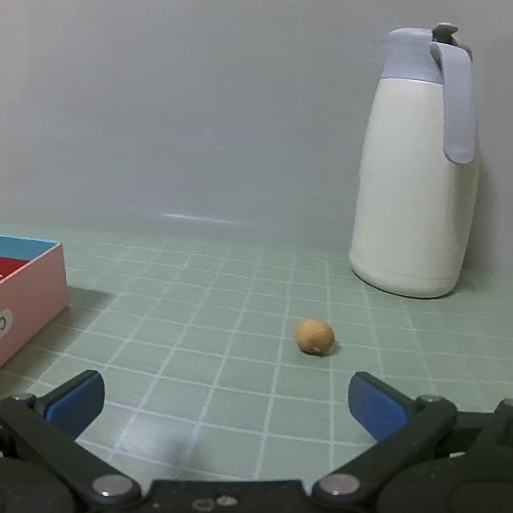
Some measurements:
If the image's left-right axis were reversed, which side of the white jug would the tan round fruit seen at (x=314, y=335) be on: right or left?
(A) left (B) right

B

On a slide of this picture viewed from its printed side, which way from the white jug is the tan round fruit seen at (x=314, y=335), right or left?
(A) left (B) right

A

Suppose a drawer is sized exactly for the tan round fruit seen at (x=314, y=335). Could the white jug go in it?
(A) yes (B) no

B

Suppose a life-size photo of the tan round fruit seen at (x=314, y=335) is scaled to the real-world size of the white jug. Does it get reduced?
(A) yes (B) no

B

